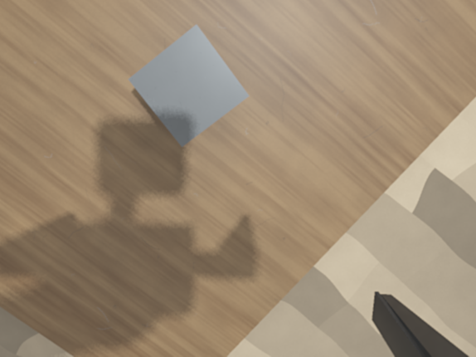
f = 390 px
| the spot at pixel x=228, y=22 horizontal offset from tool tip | right 1.6 cm |
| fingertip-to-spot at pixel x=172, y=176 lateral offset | left 2.0 cm |
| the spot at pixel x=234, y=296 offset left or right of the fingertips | right 2.1 cm |
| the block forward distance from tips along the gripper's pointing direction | 11.3 cm |
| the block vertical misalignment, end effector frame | up 5.1 cm |
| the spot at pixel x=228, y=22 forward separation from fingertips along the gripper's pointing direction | 15.7 cm |
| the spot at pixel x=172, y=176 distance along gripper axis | 15.7 cm |
